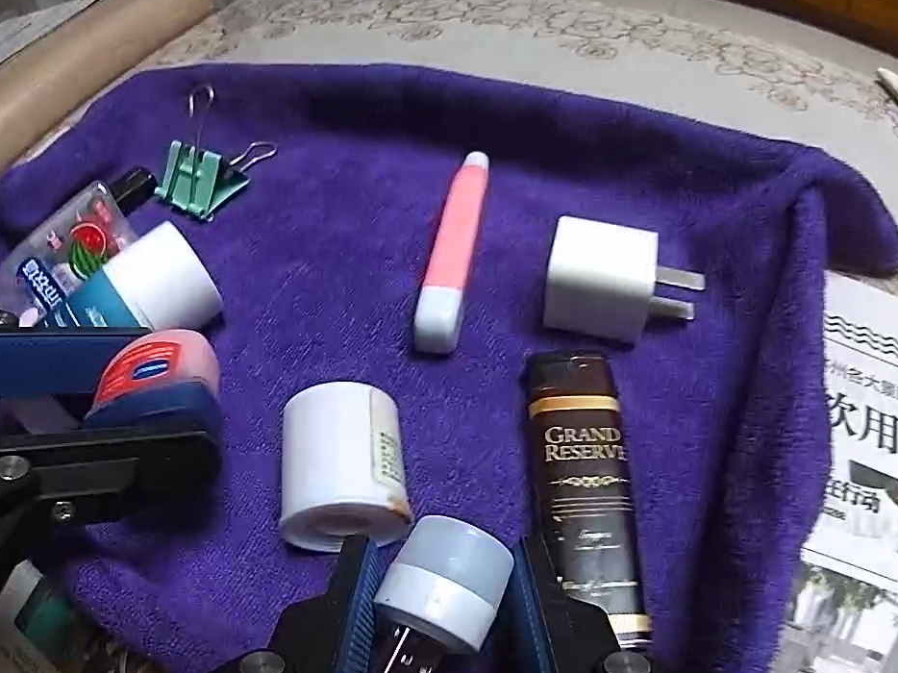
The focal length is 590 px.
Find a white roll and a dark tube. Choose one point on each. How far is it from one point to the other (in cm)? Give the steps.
White roll: pixel (340, 470), depth ≈ 12.0 cm
Dark tube: pixel (585, 478), depth ≈ 13.2 cm
Difference in the image plane ≈ 5.3 cm
Depth difference = 13.2 - 12.0 = 1.2 cm
Total distance = sqrt(difference in the image plane^2 + depth difference^2) = sqrt(5.3^2 + 1.2^2) = 5.4 cm
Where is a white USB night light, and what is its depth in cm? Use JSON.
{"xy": [447, 585], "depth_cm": 10.5}
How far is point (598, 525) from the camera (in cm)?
12.5
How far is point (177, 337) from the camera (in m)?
0.137
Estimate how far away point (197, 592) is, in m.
0.135
